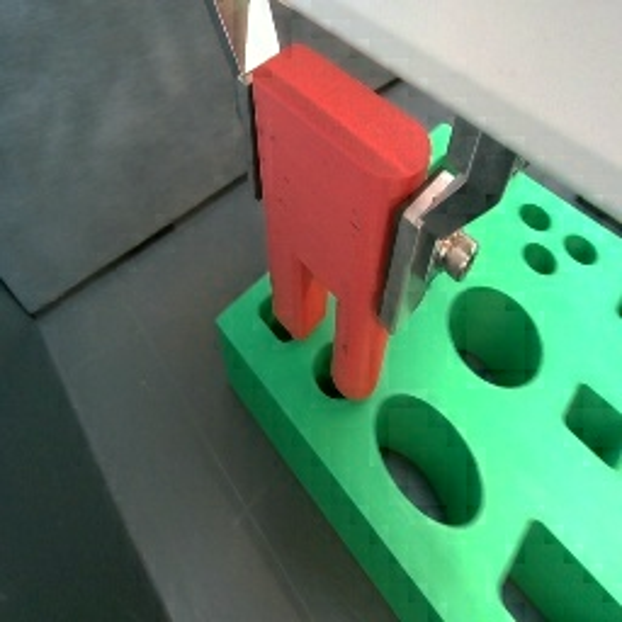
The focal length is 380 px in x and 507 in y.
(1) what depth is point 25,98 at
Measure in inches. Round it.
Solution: Approx. 10 inches
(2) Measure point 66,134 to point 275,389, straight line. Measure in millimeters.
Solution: Approx. 215 millimeters
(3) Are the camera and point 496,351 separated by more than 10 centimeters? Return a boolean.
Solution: True
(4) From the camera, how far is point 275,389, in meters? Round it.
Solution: Approx. 0.19 meters
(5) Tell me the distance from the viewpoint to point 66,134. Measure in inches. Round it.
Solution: Approx. 11 inches
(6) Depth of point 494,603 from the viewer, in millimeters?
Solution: Approx. 150 millimeters
